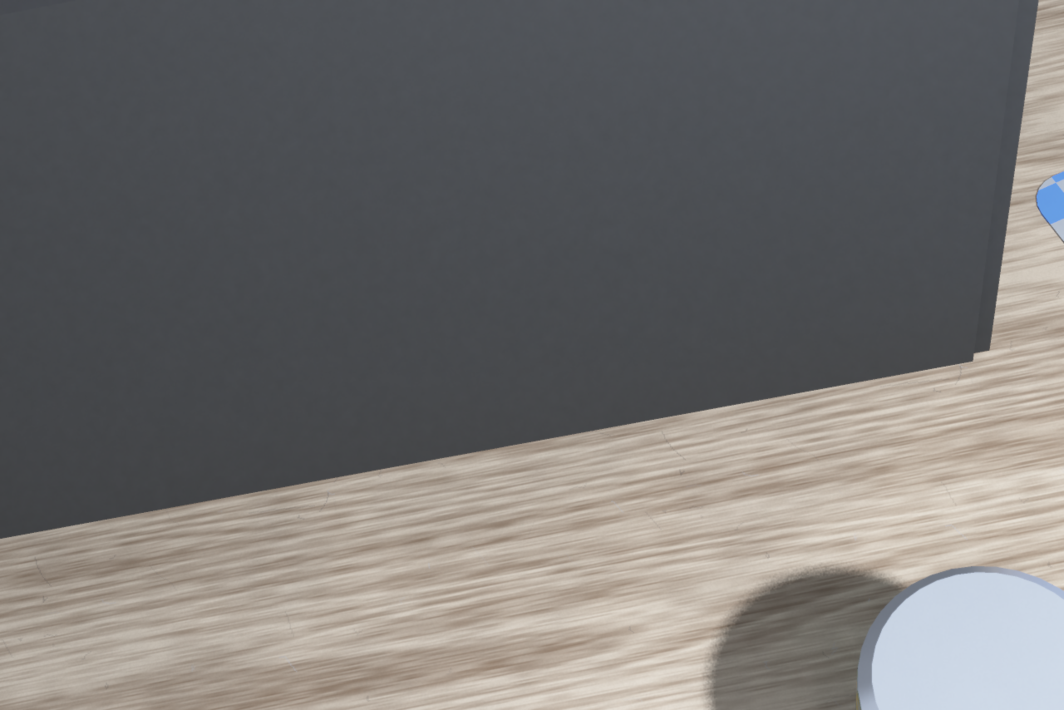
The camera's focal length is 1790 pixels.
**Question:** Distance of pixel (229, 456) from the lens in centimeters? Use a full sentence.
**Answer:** The z-distance from the camera to pixel (229, 456) is 68 centimetres.

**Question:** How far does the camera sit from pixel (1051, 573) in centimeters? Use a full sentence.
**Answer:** From the lens, pixel (1051, 573) is about 64 centimetres away.

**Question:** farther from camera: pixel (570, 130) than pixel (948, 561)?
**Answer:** No.

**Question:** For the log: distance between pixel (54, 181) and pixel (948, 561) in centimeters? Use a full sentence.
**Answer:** The estimated distance from pixel (948, 561) to pixel (54, 181) is 34 centimetres.

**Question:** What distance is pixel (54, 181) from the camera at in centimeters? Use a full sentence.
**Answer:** The z-distance from the camera to pixel (54, 181) is 54 centimetres.

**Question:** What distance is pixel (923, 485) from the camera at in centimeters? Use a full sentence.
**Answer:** From where the picture was taken, pixel (923, 485) is about 66 centimetres away.

